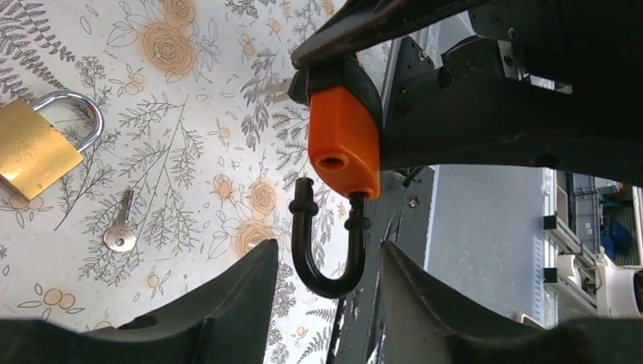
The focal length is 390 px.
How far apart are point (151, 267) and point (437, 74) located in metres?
0.374

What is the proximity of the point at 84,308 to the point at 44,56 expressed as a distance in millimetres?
163

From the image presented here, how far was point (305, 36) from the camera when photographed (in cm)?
42.2

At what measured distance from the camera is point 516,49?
172 mm

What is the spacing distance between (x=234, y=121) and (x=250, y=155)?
0.105 feet

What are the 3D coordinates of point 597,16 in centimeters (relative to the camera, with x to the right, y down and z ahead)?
(8.7, -5.2, 12.1)

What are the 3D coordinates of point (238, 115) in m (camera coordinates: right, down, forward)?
(-0.072, -0.058, 0.348)

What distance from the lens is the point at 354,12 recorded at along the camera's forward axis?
147mm

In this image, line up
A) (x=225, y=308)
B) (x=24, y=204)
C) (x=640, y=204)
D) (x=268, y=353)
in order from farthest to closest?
(x=640, y=204) > (x=268, y=353) > (x=24, y=204) > (x=225, y=308)

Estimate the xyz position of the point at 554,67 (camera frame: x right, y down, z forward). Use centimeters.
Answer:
(9.8, -4.8, 16.2)

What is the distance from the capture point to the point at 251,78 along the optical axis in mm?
364

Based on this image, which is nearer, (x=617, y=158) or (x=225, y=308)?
(x=225, y=308)

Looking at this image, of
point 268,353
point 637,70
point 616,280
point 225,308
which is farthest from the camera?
point 616,280

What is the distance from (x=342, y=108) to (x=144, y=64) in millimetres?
225

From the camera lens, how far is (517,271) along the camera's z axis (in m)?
0.661

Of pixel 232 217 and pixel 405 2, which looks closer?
pixel 405 2

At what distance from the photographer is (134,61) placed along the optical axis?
0.296 m

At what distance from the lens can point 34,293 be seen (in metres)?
0.231

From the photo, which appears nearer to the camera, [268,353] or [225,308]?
[225,308]

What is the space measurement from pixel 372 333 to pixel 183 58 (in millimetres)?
319

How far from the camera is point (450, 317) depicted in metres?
0.075

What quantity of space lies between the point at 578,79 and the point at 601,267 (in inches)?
38.05

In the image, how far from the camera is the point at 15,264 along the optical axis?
8.99 inches
